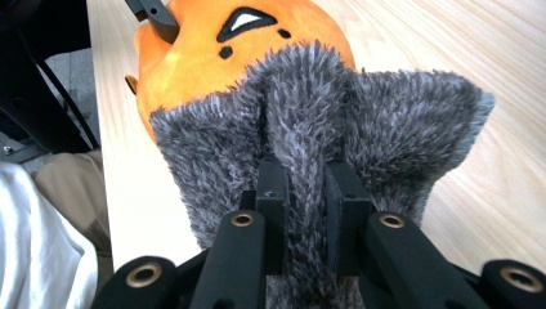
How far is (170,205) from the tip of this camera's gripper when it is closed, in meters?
0.12

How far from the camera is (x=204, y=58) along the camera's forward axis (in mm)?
116

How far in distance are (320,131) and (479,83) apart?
196 mm

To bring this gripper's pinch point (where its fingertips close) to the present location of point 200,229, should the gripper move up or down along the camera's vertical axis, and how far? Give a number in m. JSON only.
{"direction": "down", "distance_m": 0.020}

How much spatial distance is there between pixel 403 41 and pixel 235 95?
0.22 m

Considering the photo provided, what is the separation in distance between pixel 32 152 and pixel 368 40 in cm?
139.9

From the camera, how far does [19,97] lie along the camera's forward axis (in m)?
0.38

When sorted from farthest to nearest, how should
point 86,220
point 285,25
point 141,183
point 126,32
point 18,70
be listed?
1. point 18,70
2. point 126,32
3. point 86,220
4. point 141,183
5. point 285,25

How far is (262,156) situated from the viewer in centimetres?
9.0

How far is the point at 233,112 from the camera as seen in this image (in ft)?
0.28

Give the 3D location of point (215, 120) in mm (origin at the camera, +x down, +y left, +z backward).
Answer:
(-10, 17, -85)

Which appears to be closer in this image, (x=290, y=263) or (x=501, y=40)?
(x=290, y=263)

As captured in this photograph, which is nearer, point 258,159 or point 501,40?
point 258,159

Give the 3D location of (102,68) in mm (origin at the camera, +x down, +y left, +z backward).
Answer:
(-88, 176, -286)

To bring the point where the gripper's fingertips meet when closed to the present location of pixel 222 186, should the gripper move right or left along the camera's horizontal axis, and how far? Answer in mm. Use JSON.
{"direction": "left", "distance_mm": 25}

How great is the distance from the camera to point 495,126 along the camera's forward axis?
0.621ft

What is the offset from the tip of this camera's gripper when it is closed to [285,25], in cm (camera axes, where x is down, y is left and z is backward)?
(-6.3, 0.3, -0.8)

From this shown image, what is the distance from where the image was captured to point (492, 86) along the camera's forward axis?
20.6 cm

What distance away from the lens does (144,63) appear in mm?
153

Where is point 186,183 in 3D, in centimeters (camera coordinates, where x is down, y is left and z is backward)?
(1.0, 2.8, -9.2)

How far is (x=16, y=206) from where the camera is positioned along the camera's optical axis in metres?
0.26

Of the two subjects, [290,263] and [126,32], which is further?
[126,32]

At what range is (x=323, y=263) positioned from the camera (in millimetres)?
84

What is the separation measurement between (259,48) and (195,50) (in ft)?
0.10

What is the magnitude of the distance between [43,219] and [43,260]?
42mm

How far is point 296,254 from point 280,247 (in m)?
0.01

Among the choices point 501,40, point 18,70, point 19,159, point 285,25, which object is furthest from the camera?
point 19,159
